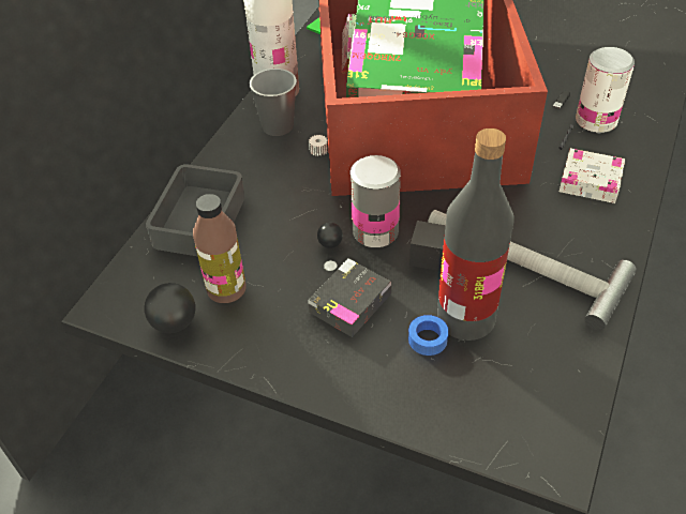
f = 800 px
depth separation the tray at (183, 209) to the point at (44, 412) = 0.45 m
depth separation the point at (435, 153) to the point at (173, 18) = 0.53 m
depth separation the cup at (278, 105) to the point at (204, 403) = 0.53 m
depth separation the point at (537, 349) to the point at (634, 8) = 0.52 m
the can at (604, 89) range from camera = 1.23 m
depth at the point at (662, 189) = 1.20 m
